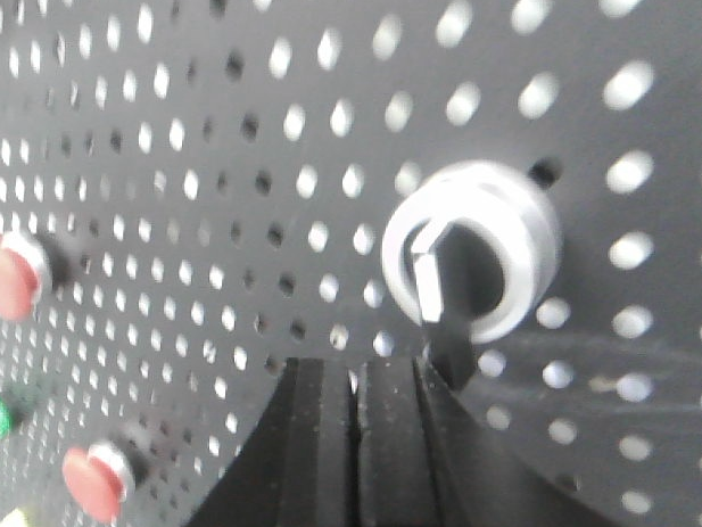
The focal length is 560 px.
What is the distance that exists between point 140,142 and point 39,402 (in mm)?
229

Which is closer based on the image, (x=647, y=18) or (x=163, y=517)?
(x=647, y=18)

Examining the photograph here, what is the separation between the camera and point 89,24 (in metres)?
0.201

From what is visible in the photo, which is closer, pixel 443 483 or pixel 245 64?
pixel 443 483

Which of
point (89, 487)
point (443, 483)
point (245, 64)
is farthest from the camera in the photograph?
point (89, 487)

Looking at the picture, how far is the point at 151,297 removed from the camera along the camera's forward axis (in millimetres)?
240

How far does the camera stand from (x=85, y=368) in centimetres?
30.0

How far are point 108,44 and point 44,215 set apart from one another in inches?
4.09

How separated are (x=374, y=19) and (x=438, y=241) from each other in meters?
0.059

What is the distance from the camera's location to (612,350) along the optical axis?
141 millimetres

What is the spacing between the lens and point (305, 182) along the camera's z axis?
0.569 ft

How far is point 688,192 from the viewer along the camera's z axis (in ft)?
0.389

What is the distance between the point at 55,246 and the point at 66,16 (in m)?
0.111

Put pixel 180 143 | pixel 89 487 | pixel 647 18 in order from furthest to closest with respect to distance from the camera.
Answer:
pixel 89 487 > pixel 180 143 > pixel 647 18

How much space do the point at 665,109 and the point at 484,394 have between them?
0.298ft

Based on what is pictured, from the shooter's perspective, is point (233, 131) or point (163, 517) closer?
point (233, 131)

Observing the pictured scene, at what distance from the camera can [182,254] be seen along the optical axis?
219 millimetres

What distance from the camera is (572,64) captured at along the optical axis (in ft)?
0.399

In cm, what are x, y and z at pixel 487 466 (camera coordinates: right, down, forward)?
(1.8, 2.6, 7.4)

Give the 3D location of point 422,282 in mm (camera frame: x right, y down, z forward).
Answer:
(17, 4, 130)

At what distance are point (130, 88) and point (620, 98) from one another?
0.530ft

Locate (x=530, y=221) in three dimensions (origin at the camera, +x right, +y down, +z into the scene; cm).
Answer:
(4.2, -1.0, 13.2)

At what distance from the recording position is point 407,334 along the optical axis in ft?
0.569
